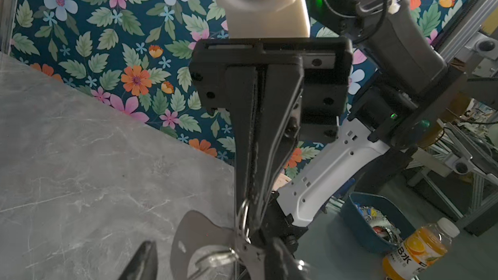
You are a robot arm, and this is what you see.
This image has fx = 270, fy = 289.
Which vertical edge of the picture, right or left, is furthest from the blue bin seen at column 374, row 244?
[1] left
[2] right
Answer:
[1] left
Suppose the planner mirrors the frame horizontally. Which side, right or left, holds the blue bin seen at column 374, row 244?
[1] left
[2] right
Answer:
[1] left
